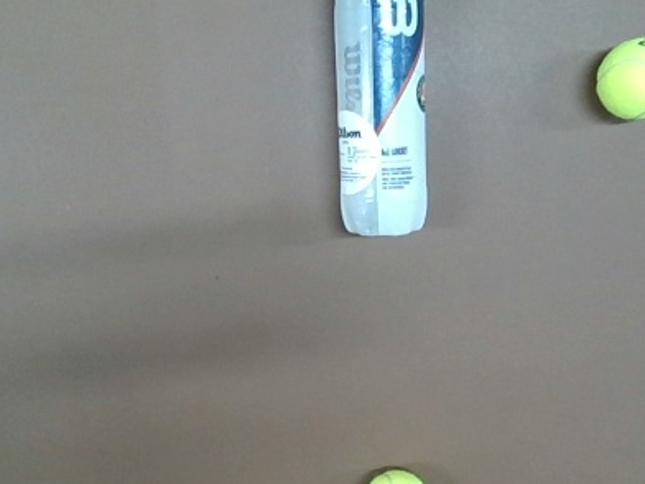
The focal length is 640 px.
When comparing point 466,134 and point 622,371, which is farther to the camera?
point 622,371

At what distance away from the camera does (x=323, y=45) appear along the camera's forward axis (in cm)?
58.0

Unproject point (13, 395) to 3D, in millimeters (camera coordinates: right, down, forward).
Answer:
(-315, 157, 641)

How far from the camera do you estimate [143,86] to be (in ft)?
1.926

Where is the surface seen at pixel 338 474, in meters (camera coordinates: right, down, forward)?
(0.016, 0.245, 0.654)

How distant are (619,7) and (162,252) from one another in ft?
1.547

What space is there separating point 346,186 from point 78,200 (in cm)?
25.8

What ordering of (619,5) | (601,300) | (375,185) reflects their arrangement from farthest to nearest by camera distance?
(601,300)
(619,5)
(375,185)

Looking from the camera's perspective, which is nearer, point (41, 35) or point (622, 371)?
point (41, 35)

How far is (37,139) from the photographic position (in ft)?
1.955

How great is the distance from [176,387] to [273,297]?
138 mm

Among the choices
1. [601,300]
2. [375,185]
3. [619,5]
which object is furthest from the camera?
[601,300]

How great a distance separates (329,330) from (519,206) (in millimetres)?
217

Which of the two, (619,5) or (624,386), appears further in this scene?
(624,386)

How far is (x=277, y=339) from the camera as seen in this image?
62.8cm

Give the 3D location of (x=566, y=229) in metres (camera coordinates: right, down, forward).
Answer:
(0.233, -0.011, 0.606)

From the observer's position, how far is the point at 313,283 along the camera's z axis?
2.029 ft

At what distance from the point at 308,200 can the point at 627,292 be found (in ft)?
1.066

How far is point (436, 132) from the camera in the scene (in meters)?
0.592

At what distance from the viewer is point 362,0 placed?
1.661 ft

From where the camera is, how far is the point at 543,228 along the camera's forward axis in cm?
60.6

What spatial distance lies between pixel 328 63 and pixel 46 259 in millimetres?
325

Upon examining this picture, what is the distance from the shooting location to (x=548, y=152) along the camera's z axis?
23.36 inches
